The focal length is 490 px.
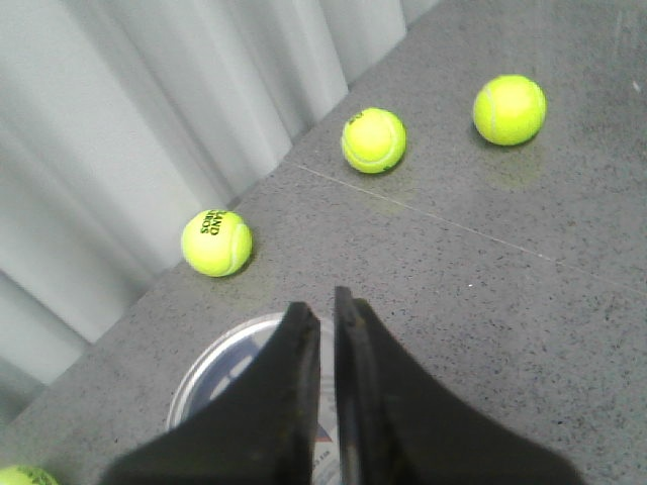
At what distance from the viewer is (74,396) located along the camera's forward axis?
1.550 ft

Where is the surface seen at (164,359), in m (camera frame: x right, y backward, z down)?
(-0.150, -0.467, 0.131)

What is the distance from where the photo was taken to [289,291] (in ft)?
1.55

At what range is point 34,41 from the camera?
0.39 m

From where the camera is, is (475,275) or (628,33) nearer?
(475,275)

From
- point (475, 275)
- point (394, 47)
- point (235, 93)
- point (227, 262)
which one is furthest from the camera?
point (394, 47)

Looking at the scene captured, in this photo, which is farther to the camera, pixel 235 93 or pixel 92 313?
pixel 235 93

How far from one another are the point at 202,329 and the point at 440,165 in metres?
0.29

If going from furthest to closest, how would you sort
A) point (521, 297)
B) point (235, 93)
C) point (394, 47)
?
point (394, 47)
point (235, 93)
point (521, 297)

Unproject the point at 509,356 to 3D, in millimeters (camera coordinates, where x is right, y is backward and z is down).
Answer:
(136, -369, 101)

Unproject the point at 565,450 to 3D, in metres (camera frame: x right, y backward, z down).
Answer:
(0.154, -0.319, 0.147)

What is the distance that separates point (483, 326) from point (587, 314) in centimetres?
7.4

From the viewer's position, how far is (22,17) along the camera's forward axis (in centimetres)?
37.8

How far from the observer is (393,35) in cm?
71.7

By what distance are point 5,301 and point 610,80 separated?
2.039 feet

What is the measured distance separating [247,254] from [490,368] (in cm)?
24.9

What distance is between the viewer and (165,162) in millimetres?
497

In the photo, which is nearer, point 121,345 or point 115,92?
point 115,92

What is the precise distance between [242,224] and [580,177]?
1.051 ft

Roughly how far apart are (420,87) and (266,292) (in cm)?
32.9

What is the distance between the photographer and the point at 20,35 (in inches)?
15.10

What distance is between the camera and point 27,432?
0.46 metres

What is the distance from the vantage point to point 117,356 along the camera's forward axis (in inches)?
19.22
